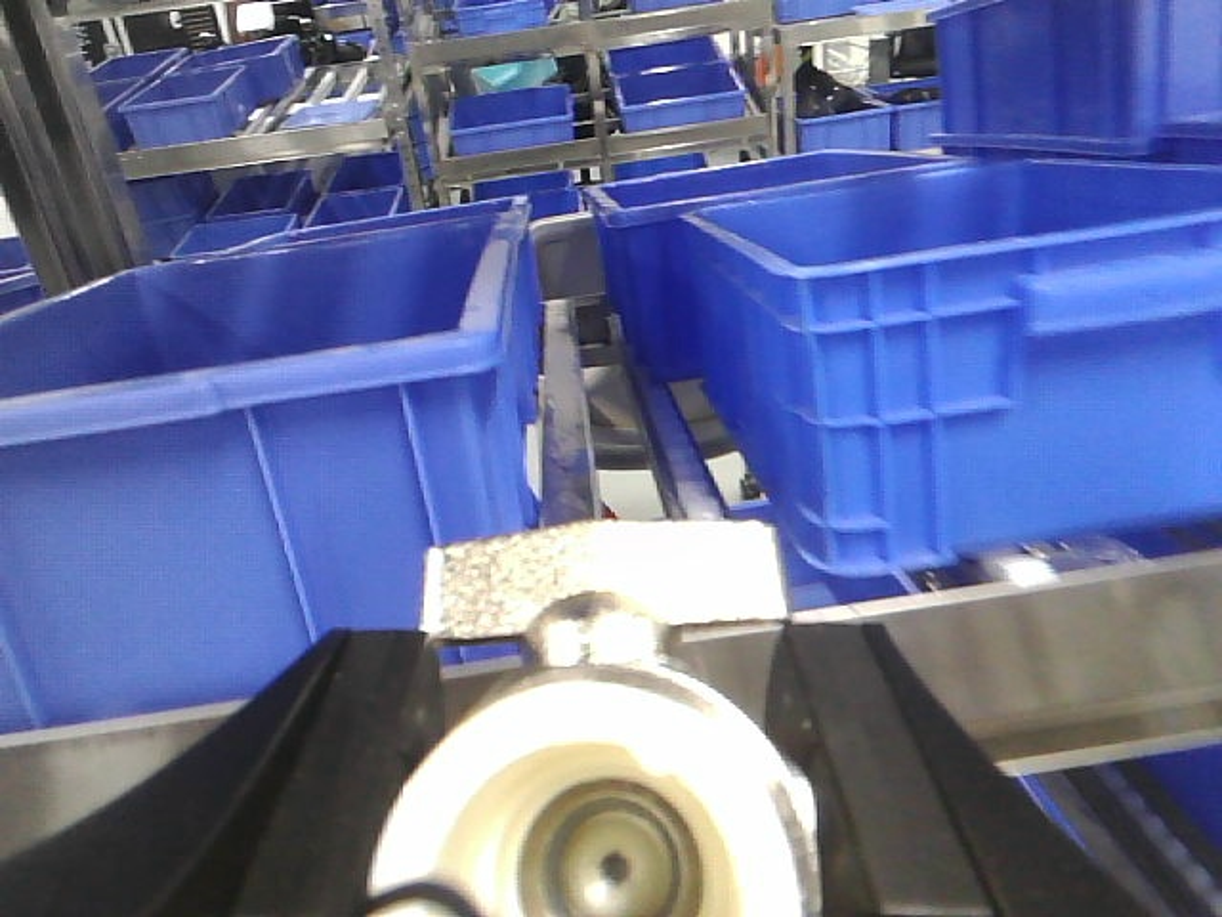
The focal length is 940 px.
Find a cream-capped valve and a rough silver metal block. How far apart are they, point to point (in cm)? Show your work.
Cream-capped valve: pixel (602, 849), depth ≈ 9.1 cm
Rough silver metal block: pixel (602, 575), depth ≈ 10.5 cm
Difference in the image plane ≈ 2.4 cm
Depth difference = 10.5 − 9.1 = 1.4 cm
Total distance = √(difference in the image plane² + depth difference²) = √(2.4² + 1.4²) = 2.8 cm
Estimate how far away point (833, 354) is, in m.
0.45
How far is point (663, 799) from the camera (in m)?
0.09
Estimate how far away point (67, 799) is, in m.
0.49
